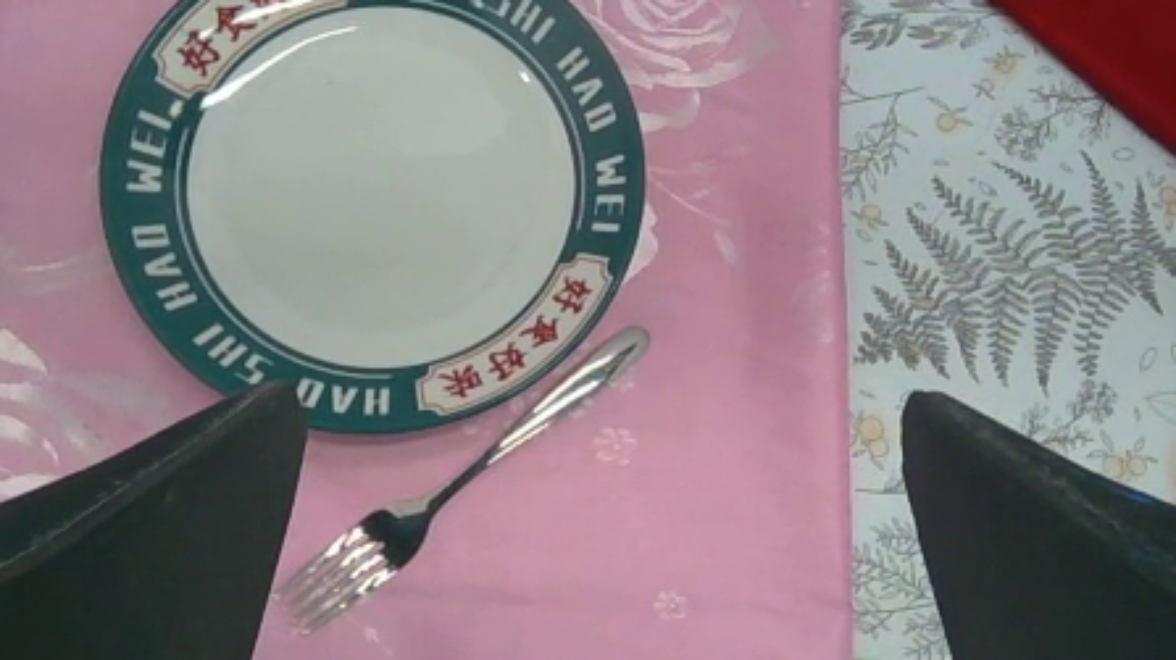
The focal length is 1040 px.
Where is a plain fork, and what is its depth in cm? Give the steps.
Location: (369, 556)
Endpoints: (290, 612), (642, 354)
Apparent size = √((642 - 290)² + (612 - 354)²) = 436 px
Actual size ≈ 15.8 cm
Depth = focal length × actual size / apparent size = 1040 × 15.8 / 436 = 37.7 cm
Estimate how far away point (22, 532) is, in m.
0.090
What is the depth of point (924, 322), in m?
0.426
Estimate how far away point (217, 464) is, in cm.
12.0
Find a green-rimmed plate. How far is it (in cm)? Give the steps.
Location: (374, 169)
Endpoints: (125, 80), (625, 274)
Apparent size = √((625 - 125)² + (274 - 80)²) = 536 px
Actual size ≈ 19.9 cm
Depth = focal length × actual size / apparent size = 1040 × 19.9 / 536 = 38.6 cm
